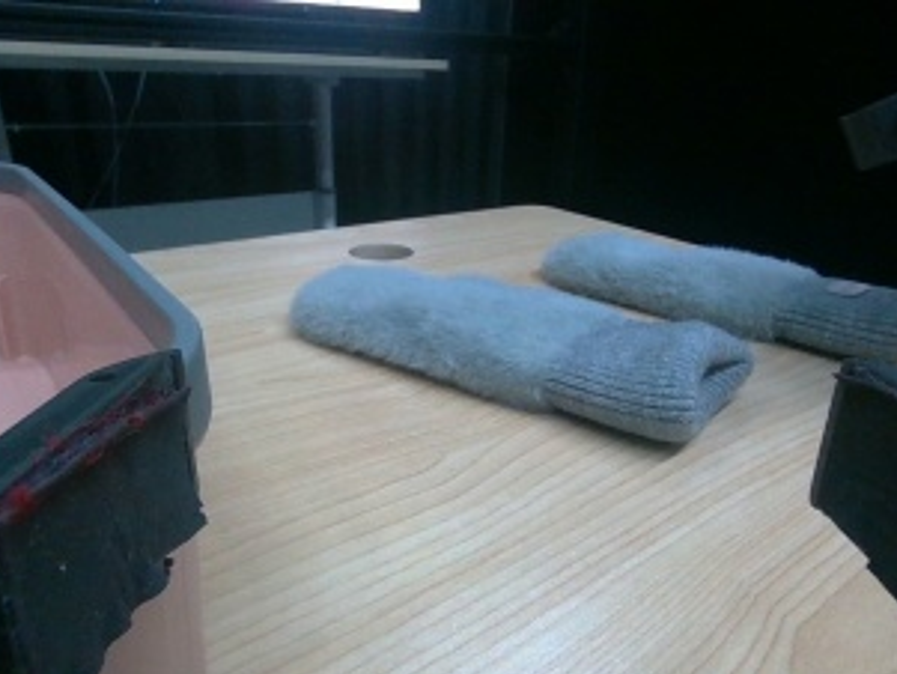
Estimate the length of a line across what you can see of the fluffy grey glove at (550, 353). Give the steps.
True span ≈ 21.4 cm
Opposite edges: (297, 297), (731, 393)
Apparent span = sqrt((731 - 297)^2 + (393 - 297)^2) = 444 px
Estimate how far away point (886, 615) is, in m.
0.178
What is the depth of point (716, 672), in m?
0.159
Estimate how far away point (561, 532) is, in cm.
20.6
